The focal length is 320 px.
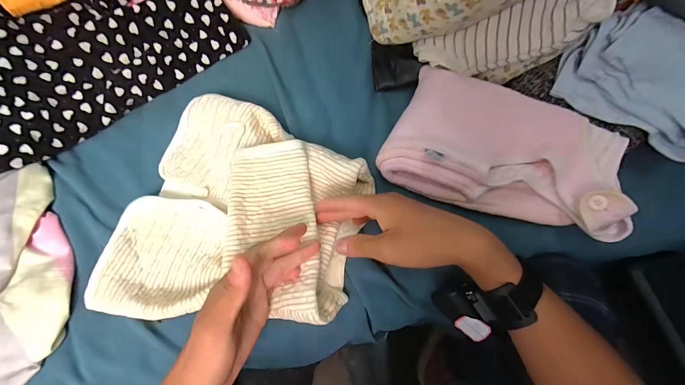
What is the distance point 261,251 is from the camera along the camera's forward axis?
0.945ft

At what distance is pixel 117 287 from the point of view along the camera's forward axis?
1.099 ft

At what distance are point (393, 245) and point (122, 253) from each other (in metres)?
0.300

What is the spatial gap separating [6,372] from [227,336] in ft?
0.857

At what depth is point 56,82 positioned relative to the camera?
426 mm

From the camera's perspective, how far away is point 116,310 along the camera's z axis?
32.1 centimetres

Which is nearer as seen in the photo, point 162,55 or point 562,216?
point 562,216

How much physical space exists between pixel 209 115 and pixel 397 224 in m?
0.290

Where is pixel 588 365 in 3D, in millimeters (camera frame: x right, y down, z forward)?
(198, 139, 256)

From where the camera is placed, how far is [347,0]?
53.5cm

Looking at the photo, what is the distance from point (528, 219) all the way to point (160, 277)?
415 millimetres

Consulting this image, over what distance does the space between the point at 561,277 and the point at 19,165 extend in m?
0.640

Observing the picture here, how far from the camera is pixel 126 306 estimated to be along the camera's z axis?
12.69 inches

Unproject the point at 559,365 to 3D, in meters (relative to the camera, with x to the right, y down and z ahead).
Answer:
(0.183, 0.146, 0.268)

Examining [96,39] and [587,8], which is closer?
[587,8]

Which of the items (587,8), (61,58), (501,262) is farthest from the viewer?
(61,58)

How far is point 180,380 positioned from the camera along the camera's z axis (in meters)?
0.236

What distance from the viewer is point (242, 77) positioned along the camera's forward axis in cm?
47.0

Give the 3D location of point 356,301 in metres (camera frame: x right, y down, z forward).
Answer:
(0.016, 0.119, 0.346)

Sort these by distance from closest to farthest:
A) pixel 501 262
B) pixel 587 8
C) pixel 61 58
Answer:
pixel 501 262 → pixel 587 8 → pixel 61 58

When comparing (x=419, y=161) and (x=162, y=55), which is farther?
(x=162, y=55)

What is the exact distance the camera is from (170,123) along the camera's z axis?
1.481 feet

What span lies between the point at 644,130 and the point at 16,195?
0.725m
